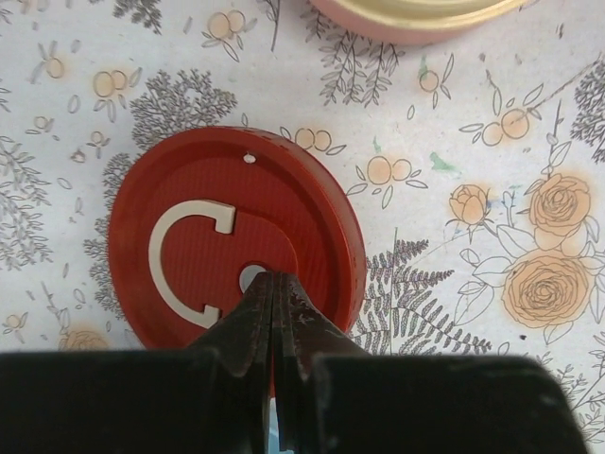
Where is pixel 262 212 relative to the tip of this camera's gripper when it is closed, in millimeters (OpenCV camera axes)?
(-7, -26, 12)

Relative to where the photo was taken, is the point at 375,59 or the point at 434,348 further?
the point at 434,348

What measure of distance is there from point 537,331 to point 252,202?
153 mm

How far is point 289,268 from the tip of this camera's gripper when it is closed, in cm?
1.2

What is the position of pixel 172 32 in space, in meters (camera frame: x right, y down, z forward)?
(-0.057, -0.086, 0.177)

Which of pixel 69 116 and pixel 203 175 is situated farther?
pixel 69 116

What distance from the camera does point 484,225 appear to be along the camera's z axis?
0.626ft

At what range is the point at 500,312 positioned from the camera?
20.0 centimetres

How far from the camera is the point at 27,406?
30 mm

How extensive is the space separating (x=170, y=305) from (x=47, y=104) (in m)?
0.11

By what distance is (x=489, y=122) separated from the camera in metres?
0.18

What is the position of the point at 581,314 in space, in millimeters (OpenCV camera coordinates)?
(134, 42, 198)

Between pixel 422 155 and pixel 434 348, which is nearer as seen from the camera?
pixel 422 155

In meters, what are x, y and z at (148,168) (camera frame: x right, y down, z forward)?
(-0.063, -0.024, 0.165)

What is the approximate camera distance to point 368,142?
184 mm

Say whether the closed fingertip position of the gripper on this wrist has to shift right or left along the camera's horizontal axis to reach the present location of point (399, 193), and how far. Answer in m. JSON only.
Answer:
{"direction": "right", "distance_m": 0.053}

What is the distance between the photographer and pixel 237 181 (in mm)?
162

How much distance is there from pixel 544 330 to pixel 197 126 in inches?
7.61

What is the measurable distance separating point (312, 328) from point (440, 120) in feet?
0.42

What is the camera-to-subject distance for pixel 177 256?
0.17 metres

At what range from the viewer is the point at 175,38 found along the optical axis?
0.18m

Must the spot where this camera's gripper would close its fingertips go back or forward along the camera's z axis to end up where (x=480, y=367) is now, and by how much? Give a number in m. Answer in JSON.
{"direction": "back", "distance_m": 0.116}

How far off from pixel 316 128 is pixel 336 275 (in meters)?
0.07

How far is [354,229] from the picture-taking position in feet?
0.55

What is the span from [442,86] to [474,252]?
77 millimetres
